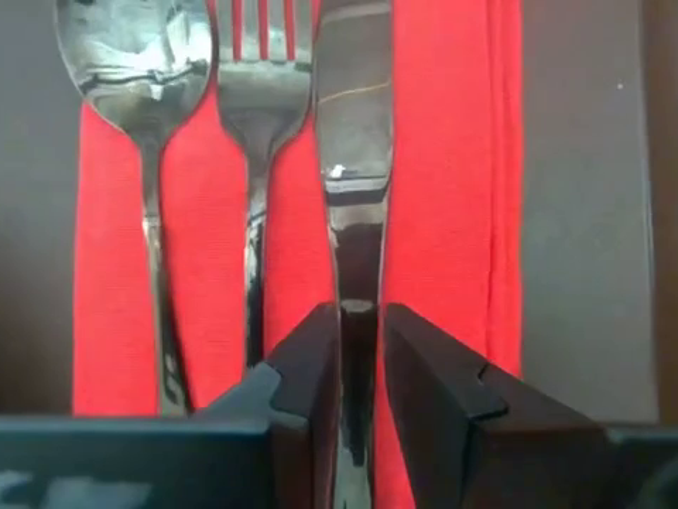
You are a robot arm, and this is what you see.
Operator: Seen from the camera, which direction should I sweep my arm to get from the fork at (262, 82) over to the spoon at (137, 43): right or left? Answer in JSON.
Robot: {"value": "left"}
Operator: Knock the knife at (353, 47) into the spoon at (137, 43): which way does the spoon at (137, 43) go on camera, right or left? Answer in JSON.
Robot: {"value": "left"}
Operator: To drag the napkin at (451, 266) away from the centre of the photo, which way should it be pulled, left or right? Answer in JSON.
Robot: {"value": "right"}
